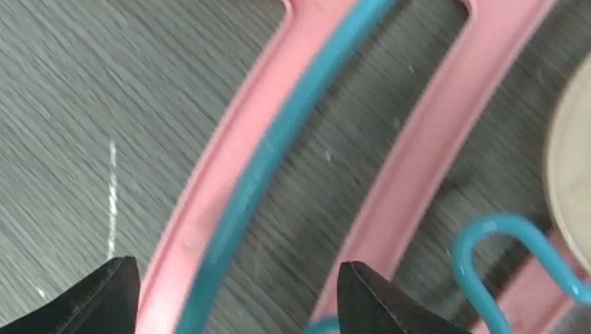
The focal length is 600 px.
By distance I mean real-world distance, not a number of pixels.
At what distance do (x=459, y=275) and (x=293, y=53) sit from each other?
0.081 metres

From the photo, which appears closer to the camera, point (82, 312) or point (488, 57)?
point (82, 312)

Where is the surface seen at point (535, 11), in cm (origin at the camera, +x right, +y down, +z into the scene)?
(6.3, -4.1, 16.5)

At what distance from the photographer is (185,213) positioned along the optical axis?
18.7cm

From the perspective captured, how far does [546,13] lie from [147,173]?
0.127 m

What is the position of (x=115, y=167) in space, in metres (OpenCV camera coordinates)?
(-0.062, 0.000, 0.200)

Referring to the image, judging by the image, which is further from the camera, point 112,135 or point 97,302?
point 112,135

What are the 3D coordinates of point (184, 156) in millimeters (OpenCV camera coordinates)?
(-37, -3, 196)

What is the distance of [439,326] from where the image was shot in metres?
0.099

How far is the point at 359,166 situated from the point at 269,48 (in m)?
0.045

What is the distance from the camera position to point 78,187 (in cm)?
20.3

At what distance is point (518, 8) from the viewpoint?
0.166 m

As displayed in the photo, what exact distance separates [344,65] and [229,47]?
0.123 feet

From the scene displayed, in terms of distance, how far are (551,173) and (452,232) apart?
0.035m

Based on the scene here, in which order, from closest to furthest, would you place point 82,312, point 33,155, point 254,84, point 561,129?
point 82,312 → point 561,129 → point 254,84 → point 33,155

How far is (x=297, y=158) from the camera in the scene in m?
0.190

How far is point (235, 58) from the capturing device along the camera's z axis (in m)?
0.194

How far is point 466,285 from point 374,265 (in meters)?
0.026

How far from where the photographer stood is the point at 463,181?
0.594 feet

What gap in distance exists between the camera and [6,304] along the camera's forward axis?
0.207m

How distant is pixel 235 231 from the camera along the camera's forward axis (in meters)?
0.184

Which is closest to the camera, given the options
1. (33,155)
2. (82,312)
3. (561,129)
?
(82,312)

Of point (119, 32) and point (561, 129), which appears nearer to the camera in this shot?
point (561, 129)
